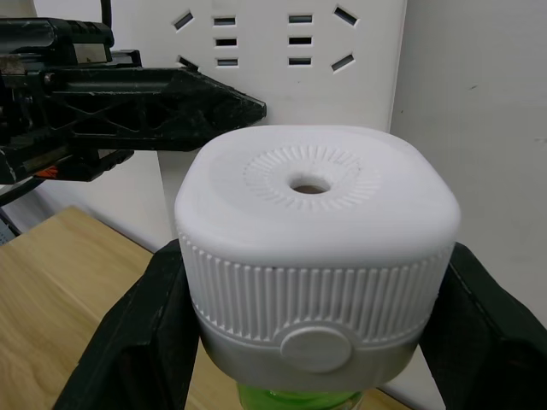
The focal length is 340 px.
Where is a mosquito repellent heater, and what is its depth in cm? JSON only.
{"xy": [314, 256], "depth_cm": 5.6}
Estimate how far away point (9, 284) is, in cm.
43.0
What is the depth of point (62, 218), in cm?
53.3
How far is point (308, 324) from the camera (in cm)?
6.1
